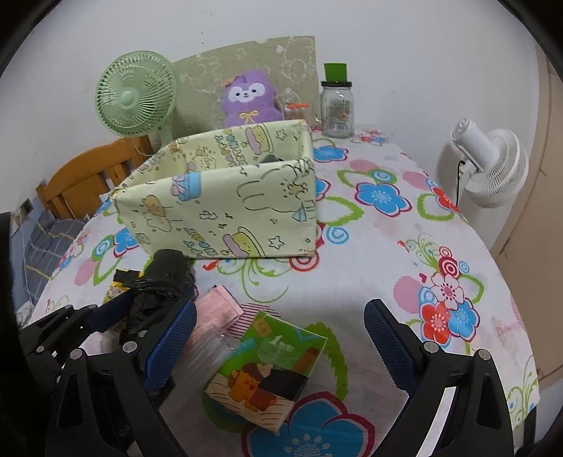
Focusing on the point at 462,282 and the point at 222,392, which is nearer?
the point at 222,392

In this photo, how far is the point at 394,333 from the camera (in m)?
0.077

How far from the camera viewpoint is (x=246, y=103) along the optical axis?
42.6cm

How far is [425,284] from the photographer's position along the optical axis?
162 millimetres

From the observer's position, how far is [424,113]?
47.9 centimetres

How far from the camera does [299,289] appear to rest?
0.183 metres

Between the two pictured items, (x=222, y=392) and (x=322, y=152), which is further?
(x=322, y=152)

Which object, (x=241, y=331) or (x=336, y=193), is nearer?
(x=241, y=331)

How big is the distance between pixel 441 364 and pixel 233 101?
0.562 meters

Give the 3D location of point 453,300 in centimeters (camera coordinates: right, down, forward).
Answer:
(15.7, 5.4, 14.4)

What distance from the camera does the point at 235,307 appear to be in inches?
6.66

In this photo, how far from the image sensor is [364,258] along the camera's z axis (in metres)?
0.197

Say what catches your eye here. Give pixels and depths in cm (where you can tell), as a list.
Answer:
- green tissue pack [271, 366]: 11.3 cm
- pink packet [218, 309]: 16.6 cm
- black bag [158, 281]: 15.5 cm
- box [225, 204]: 16.3 cm
- white fan [489, 165]

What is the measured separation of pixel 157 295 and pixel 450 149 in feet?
2.908

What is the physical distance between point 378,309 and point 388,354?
2.5cm

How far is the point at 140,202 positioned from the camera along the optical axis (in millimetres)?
160

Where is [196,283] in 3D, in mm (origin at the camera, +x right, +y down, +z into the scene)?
(-82, 42, 199)

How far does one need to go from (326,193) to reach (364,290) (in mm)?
154
